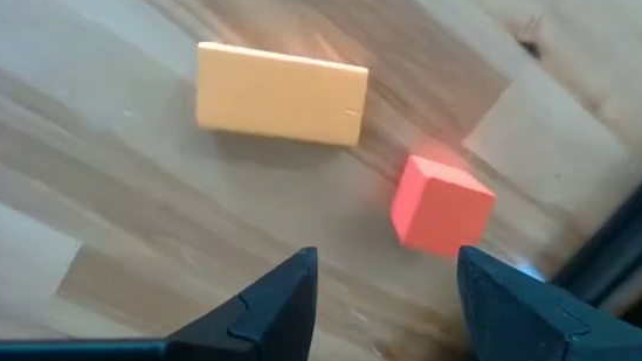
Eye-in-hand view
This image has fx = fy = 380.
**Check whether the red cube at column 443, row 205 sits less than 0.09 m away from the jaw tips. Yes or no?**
yes

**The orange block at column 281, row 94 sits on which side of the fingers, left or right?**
left

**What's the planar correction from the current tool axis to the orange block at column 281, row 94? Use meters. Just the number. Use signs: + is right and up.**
[-0.039, 0.042]

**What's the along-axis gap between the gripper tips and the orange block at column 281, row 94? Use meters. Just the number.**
0.050

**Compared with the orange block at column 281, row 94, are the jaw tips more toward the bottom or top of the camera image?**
bottom

